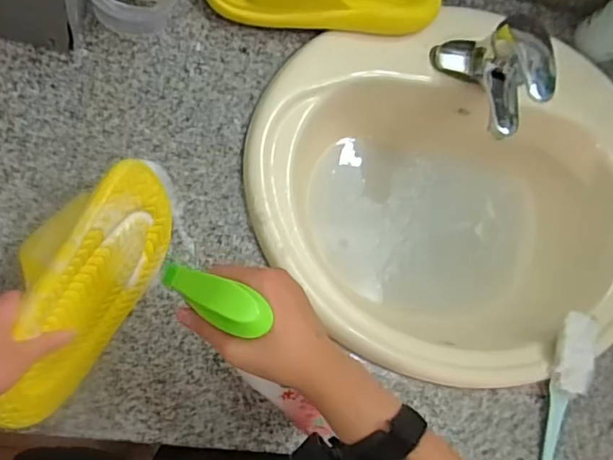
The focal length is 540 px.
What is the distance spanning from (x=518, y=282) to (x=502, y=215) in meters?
0.09

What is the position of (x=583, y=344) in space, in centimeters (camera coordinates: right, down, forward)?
(30.2, 13.2, 65.6)

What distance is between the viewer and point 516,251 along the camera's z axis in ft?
2.59

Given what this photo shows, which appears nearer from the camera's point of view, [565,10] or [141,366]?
[141,366]

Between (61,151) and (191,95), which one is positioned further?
(191,95)

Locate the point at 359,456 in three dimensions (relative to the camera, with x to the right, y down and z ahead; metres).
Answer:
(0.038, 0.164, 0.389)

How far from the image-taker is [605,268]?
0.75 metres

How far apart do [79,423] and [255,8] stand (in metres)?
0.48

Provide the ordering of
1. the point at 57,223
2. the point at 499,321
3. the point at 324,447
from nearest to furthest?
1. the point at 324,447
2. the point at 57,223
3. the point at 499,321

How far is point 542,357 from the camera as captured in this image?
67.7 centimetres

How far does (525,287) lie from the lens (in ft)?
2.51

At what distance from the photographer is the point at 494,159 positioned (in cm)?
78.2

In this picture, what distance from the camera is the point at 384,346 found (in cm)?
63.5

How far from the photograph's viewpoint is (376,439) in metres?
0.39

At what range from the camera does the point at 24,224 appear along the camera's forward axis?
0.54 metres

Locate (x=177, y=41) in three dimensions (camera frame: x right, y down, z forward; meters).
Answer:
(-0.149, -0.212, 0.631)

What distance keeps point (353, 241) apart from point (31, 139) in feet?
1.35

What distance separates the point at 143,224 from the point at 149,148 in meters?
0.12

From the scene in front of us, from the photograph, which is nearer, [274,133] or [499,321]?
[274,133]

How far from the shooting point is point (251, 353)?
39.8 cm

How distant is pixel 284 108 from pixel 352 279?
0.764 feet

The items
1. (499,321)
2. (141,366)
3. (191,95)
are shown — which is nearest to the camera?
(141,366)

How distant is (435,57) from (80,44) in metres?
0.41
